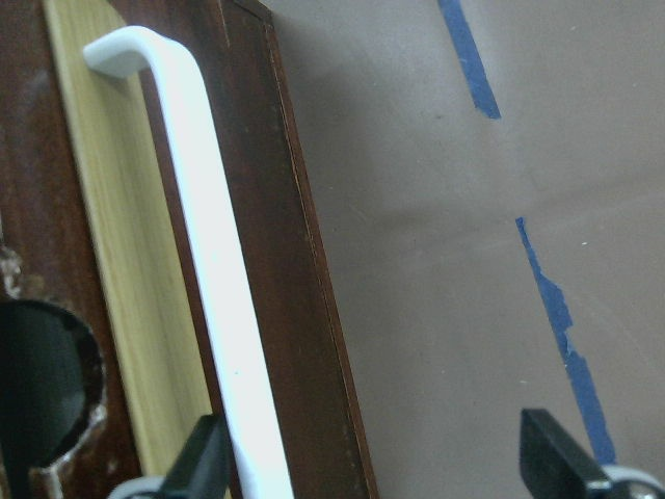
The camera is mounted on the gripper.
### how much to nudge the hand left or right for the white handle
Give it in centimeters.
About 6.9 cm left, I think.

### Up or down, going by the wrist camera, to point the end effector at the white handle?
Up.

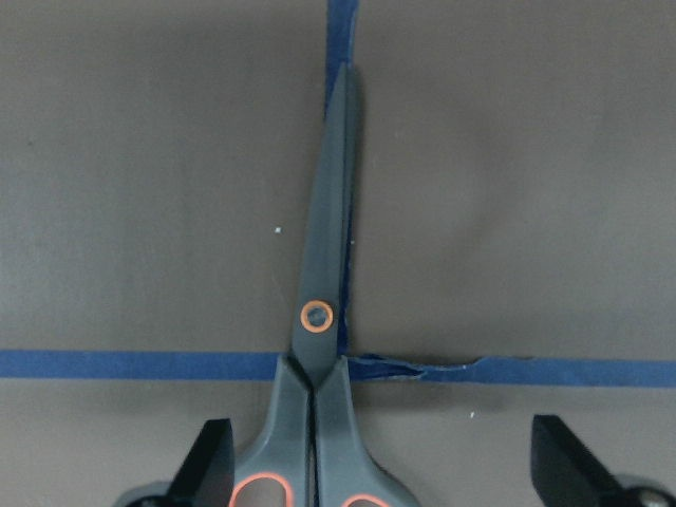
### how much to nudge the hand left or right for the scissors
Give it in centimeters.
About 2.3 cm left, I think.

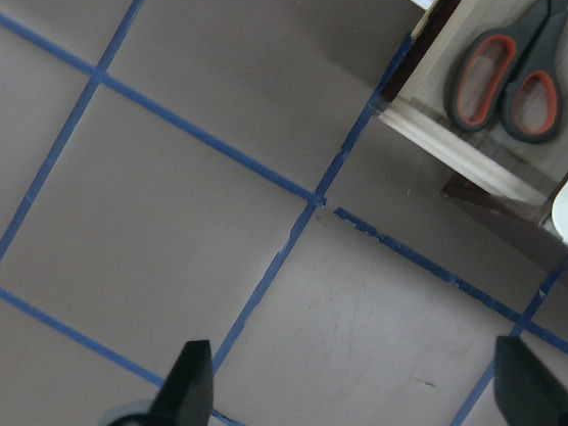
### how much to nudge the hand left or right for the scissors at (x=507, y=68)
Give it in centimeters.
About 13.0 cm right, I think.

